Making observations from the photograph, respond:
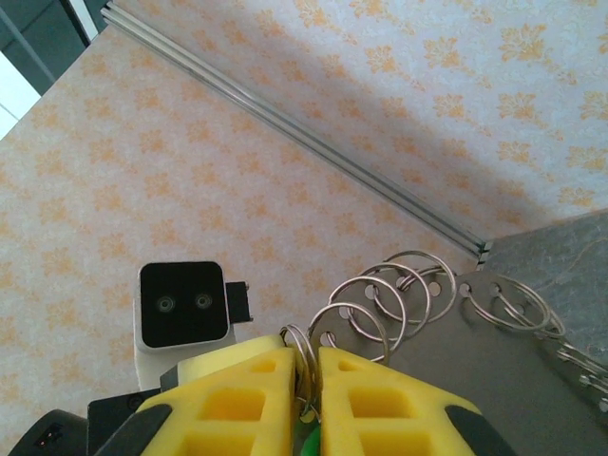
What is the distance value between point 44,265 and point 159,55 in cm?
47.8

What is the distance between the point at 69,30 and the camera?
2.549 m

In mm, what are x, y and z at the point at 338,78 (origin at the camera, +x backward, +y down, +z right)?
(-625, -247, 52)

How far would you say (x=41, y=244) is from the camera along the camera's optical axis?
66.8cm

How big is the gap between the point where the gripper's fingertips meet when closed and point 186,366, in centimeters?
4.3

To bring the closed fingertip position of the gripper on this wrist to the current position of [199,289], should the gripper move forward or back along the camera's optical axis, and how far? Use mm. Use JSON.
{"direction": "forward", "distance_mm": 91}

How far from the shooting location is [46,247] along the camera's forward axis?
66.8cm

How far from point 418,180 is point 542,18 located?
0.399m

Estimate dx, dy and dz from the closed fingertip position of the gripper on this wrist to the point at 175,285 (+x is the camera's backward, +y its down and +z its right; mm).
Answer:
(-87, -6, -65)

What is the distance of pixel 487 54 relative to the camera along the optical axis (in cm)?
45.3

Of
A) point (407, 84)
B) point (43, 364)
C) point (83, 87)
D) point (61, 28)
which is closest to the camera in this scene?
point (407, 84)

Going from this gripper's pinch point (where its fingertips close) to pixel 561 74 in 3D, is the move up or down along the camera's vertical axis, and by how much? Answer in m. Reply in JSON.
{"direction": "up", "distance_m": 0.210}

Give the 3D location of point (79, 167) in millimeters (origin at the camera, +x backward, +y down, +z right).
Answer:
(-708, -110, -439)

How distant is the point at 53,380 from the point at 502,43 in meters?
0.843

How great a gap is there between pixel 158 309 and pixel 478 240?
0.805 m

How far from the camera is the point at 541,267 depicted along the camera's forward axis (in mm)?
611

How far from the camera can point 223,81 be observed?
0.785 m

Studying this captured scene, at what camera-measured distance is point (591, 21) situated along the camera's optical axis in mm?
368

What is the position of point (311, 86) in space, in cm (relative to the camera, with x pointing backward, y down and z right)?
(-68.1, -25.4, 0.6)

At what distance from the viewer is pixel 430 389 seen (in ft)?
0.228

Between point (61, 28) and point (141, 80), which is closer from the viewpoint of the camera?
point (141, 80)

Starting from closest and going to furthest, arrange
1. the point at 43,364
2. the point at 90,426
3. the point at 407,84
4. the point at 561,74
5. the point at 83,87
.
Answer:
the point at 90,426
the point at 561,74
the point at 407,84
the point at 43,364
the point at 83,87

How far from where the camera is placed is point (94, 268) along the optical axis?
679 millimetres

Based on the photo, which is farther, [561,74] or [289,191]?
[289,191]

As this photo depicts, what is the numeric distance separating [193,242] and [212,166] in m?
0.162

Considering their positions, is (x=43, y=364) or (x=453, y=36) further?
(x=43, y=364)

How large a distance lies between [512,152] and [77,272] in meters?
0.770
